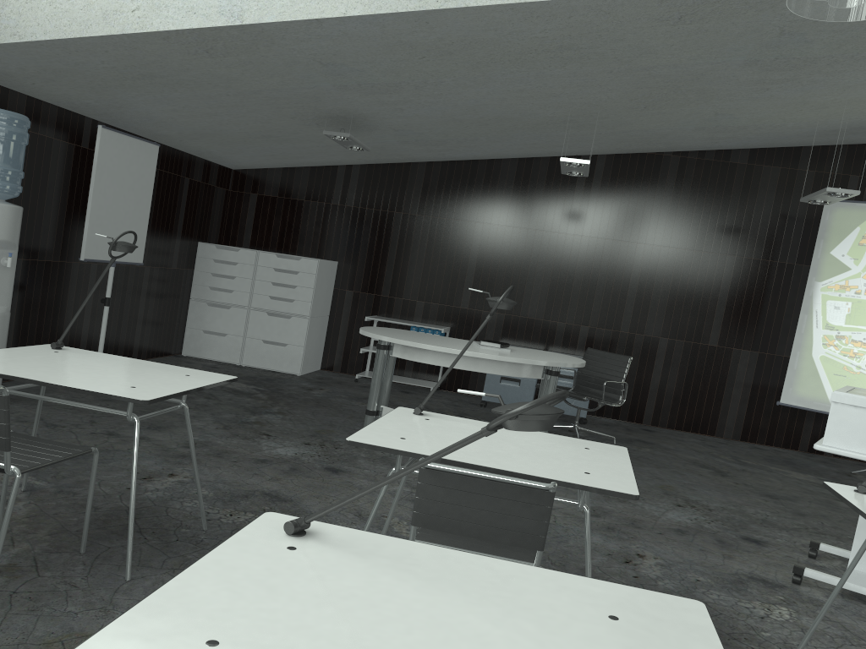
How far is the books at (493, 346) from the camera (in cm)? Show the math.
Endpoints: (477, 342), (510, 346)
Physical size: about 23.0 cm
Size in the image = sqrt((510 - 477)^2 + (346 - 342)^2) = 33 px
Focal length: about 750 px
Depth = focal length * physical size / size in the image = 750 * 23.0 / 33 = 522.7 cm
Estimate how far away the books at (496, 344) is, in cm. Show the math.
Endpoints: (479, 343), (510, 345)
Physical size: about 21.4 cm
Size in the image = sqrt((510 - 479)^2 + (345 - 343)^2) = 31 px
Depth = focal length * physical size / size in the image = 750 * 21.4 / 31 = 517.7 cm
